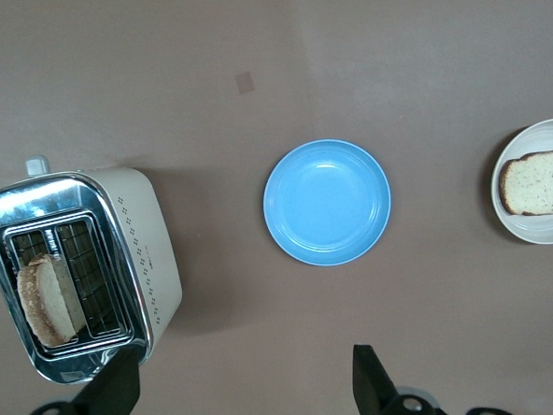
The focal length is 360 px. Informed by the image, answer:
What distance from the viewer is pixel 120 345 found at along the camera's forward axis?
1.375 feet

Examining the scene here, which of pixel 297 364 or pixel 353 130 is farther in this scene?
pixel 297 364

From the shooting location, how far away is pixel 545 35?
563mm

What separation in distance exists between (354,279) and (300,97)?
0.31 m

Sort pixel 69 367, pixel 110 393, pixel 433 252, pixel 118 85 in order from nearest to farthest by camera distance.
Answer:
pixel 110 393 < pixel 69 367 < pixel 118 85 < pixel 433 252

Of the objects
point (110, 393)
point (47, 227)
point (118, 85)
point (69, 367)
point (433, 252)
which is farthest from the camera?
point (433, 252)

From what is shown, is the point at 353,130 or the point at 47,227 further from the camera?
the point at 353,130

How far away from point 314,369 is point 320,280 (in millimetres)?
165

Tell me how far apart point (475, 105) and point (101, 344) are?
0.63m

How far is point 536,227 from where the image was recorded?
23.51 inches

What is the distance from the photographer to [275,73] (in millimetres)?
556

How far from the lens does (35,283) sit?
36.3 centimetres

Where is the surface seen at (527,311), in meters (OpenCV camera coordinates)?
(0.437, 0.182, 0.628)

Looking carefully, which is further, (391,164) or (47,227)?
(391,164)

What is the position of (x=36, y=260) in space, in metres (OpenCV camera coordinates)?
(-0.264, 0.058, 0.391)

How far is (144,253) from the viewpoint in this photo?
0.45 m

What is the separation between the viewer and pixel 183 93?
0.56 meters

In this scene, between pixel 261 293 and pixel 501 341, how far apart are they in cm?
43.4

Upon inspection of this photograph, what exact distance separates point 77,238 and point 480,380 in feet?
2.29

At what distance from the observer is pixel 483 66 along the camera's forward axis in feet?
1.86

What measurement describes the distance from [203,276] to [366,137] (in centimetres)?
34.7

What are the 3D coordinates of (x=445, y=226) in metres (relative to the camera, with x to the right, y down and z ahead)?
(0.279, 0.032, 0.601)

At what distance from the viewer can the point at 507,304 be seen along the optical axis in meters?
0.62
